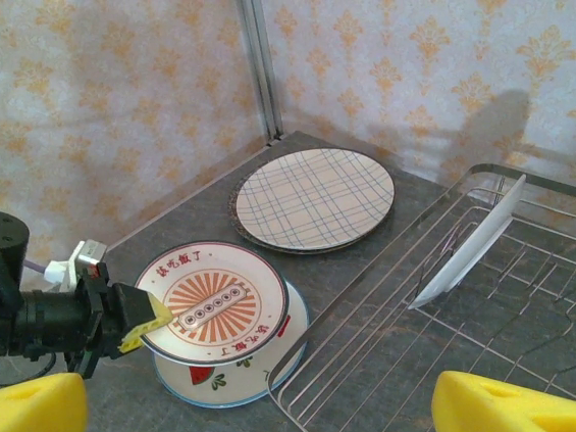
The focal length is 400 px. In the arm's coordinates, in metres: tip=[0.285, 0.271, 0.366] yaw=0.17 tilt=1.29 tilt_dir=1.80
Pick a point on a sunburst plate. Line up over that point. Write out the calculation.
Sunburst plate: pixel (214, 304)
Going straight down, the gripper lands: below the image
Error right in the image: about -0.103 m
Error up in the image: about 0.246 m
Image right, in the arm's axes = (cos(yaw), sin(yaw)) = (cos(0.17), sin(0.17)) = (0.986, 0.169)
Image up, in the arm's axes = (-sin(yaw), cos(yaw)) = (-0.169, 0.986)
Move = error right * image right + error up * image up = -0.103 * (0.986, 0.169) + 0.246 * (-0.169, 0.986) = (-0.143, 0.225) m
New position = tip + move = (0.285, 0.271) + (-0.143, 0.225) = (0.142, 0.496) m
Length of the move = sqrt((-0.143)^2 + 0.225^2) = 0.267 m
Lined up already (within 0.02 m)? 0.267 >= 0.02, so no
